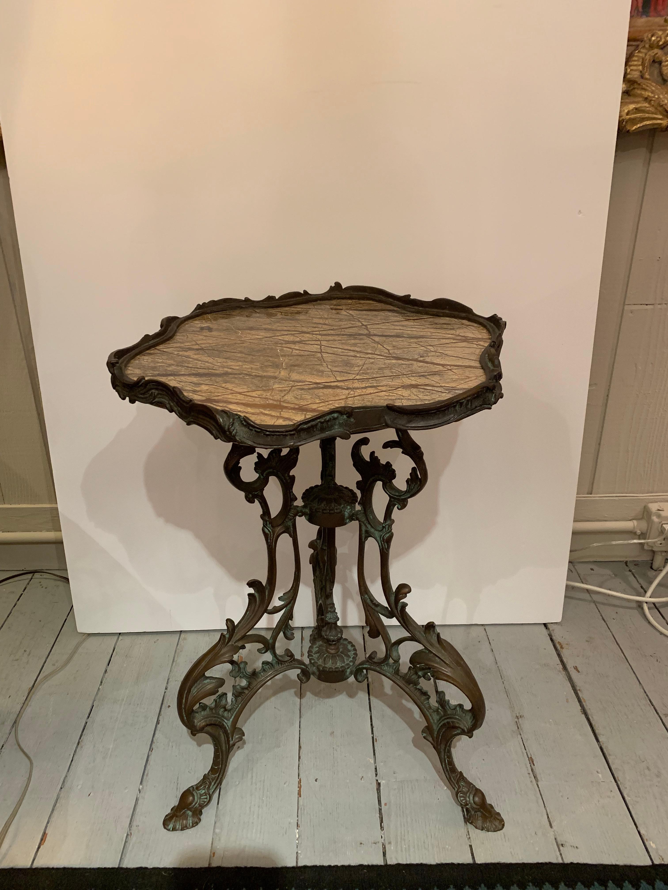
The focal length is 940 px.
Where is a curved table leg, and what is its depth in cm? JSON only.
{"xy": [427, 636], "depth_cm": 138.7}
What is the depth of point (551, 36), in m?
1.410
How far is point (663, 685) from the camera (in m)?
1.640
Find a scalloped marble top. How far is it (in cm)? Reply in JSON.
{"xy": [316, 359], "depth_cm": 124.0}
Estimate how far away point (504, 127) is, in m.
1.453
